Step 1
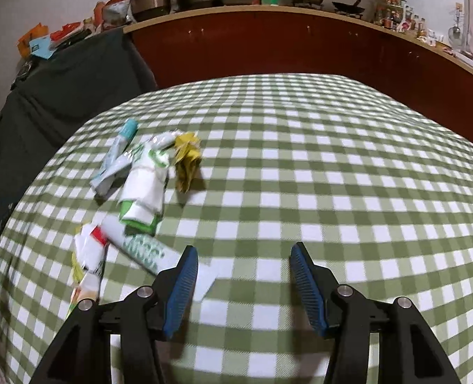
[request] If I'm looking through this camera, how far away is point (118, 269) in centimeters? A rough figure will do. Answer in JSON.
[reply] {"answer_cm": 13}
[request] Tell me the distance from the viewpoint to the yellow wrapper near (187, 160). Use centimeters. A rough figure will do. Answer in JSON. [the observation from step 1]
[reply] {"answer_cm": 15}
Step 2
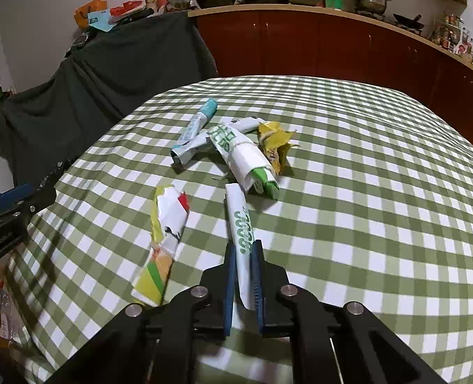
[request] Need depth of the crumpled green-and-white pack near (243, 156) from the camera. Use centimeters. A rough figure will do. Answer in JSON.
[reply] {"answer_cm": 17}
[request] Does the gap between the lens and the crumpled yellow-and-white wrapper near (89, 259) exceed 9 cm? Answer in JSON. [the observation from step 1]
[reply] {"answer": true}
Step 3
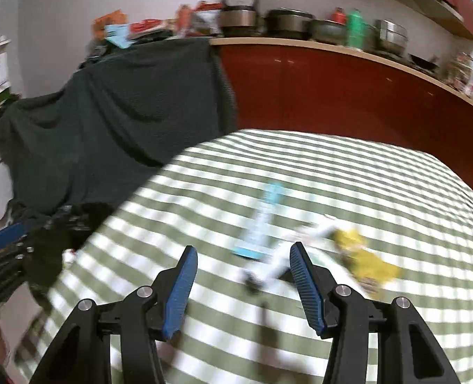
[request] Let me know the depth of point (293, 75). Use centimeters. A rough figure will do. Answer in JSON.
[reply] {"answer_cm": 104}
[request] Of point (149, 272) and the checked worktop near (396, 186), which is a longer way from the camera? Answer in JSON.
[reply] {"answer": "checked worktop near (396, 186)"}
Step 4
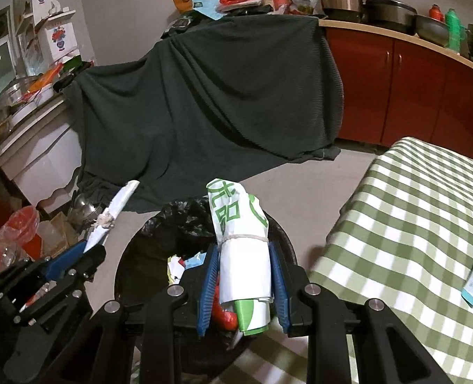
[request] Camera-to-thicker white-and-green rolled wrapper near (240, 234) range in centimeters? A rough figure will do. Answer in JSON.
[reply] {"answer_cm": 11}
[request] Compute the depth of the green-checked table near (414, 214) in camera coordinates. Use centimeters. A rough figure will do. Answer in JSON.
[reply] {"answer_cm": 15}
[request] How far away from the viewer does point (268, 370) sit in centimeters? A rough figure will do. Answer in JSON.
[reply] {"answer_cm": 10}
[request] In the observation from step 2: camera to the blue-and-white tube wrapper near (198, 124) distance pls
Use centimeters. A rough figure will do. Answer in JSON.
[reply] {"answer_cm": 24}
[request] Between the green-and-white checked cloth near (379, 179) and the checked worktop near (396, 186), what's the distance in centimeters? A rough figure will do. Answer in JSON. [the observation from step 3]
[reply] {"answer_cm": 3}
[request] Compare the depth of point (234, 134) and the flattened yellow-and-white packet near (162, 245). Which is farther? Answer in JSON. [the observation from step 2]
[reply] {"answer": "point (234, 134)"}
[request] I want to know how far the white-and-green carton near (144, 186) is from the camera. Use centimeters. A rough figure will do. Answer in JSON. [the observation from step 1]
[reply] {"answer_cm": 14}
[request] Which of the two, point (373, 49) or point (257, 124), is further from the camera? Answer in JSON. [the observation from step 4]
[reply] {"answer": "point (257, 124)"}
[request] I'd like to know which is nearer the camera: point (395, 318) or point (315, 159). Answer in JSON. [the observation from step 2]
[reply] {"answer": "point (395, 318)"}
